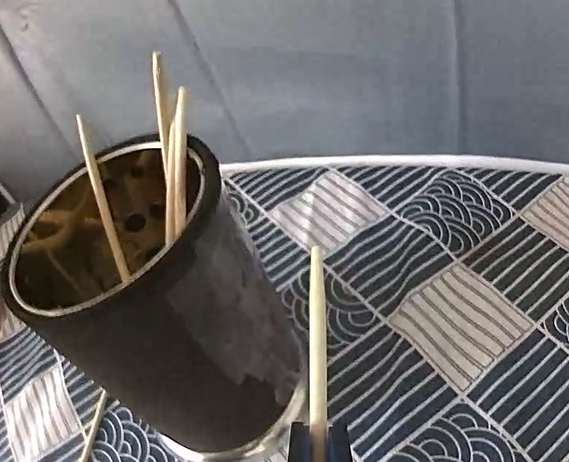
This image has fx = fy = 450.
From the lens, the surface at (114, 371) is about 175 millimeters away.
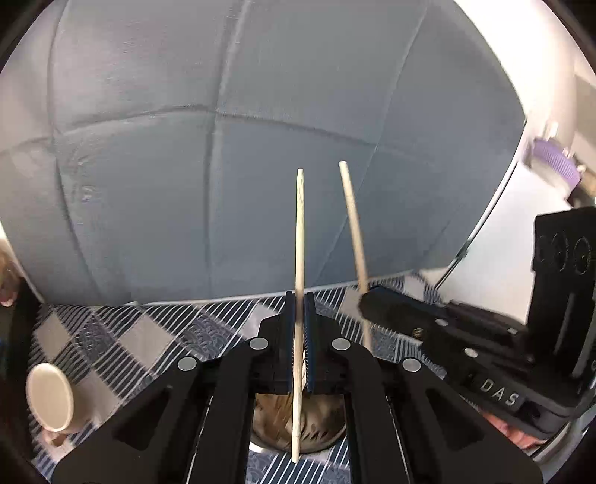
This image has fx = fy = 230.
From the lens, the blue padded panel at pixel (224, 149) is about 205 millimeters away.
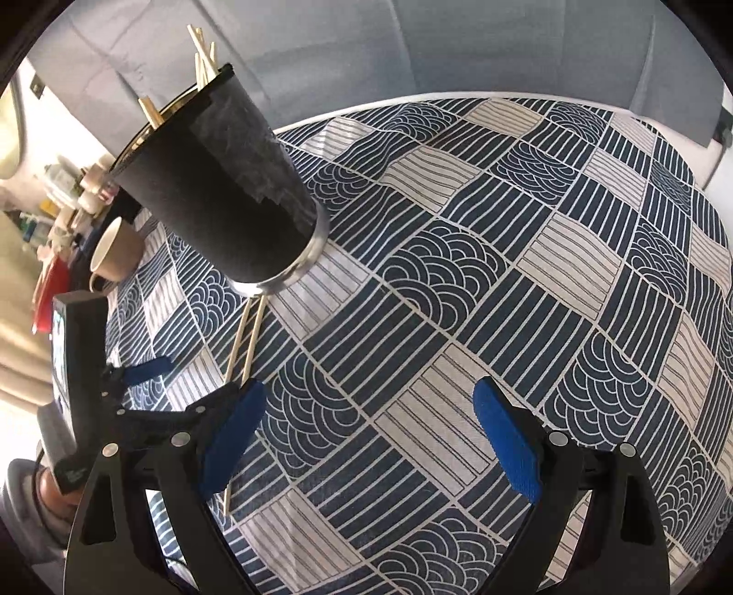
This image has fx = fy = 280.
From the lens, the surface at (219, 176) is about 140 millimeters away.
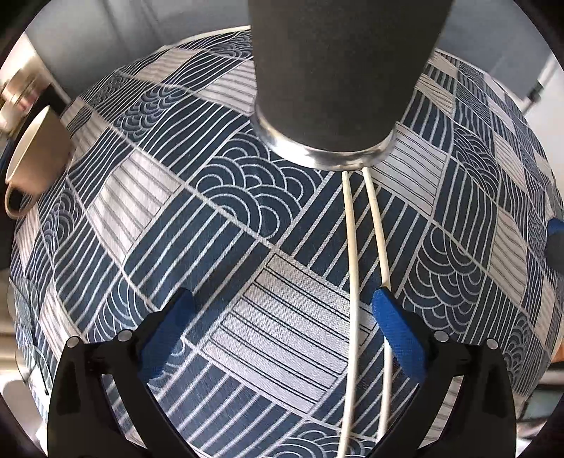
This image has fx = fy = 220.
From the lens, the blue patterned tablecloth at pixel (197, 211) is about 136 millimeters away.
